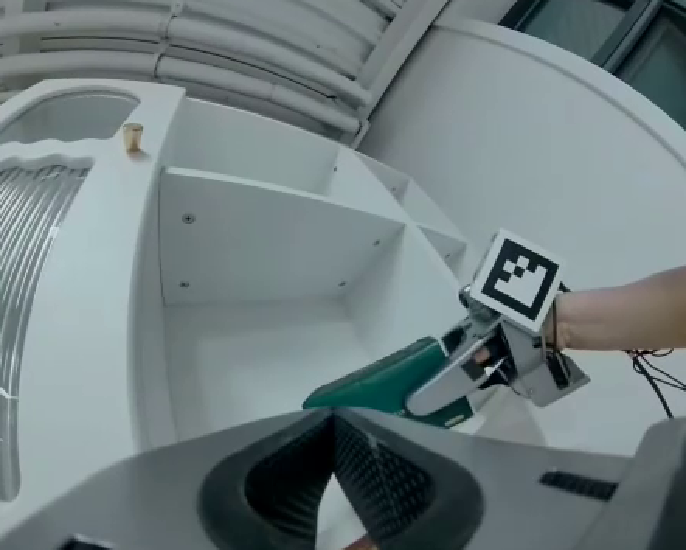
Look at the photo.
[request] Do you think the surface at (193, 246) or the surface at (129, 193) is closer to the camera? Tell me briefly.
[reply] The surface at (129, 193) is the nearer one.
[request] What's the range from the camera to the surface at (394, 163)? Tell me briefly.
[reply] Maybe 126.7 cm.
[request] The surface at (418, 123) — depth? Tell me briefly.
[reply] About 113.8 cm from the camera.
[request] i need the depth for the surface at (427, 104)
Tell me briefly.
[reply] Roughly 108.7 cm from the viewpoint.
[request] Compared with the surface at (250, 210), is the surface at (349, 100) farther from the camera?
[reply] yes
